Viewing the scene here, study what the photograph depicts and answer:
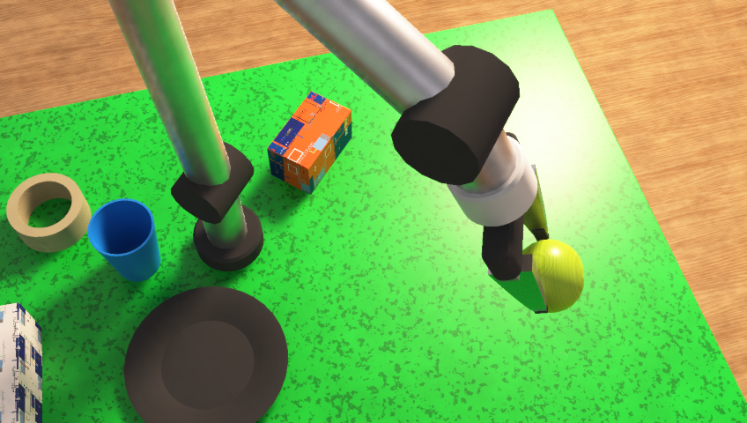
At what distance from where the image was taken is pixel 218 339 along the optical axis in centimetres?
113.2

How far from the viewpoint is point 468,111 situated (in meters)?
0.61

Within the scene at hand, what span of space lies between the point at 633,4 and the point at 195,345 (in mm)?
1766

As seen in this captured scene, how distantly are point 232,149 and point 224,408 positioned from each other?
0.33m

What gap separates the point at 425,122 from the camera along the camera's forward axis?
0.60m

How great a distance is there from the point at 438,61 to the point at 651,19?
6.342ft

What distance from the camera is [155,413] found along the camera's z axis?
1.07 metres

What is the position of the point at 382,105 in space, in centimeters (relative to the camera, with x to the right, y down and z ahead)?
(1.5, -16.9, 133.3)

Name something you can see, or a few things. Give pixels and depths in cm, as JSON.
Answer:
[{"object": "plate", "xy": [206, 359], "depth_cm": 111.8}]

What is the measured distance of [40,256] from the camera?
1193mm

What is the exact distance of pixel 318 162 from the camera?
1.21 metres

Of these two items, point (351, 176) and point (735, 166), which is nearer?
point (351, 176)

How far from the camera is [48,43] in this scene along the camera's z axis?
227.8cm

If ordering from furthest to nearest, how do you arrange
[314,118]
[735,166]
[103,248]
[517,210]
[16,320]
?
1. [735,166]
2. [314,118]
3. [103,248]
4. [16,320]
5. [517,210]

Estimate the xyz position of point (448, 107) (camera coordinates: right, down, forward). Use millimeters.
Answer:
(55, -76, 608)

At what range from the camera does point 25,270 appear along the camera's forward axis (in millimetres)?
1182

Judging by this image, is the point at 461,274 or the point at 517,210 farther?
the point at 461,274

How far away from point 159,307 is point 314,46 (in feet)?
4.25
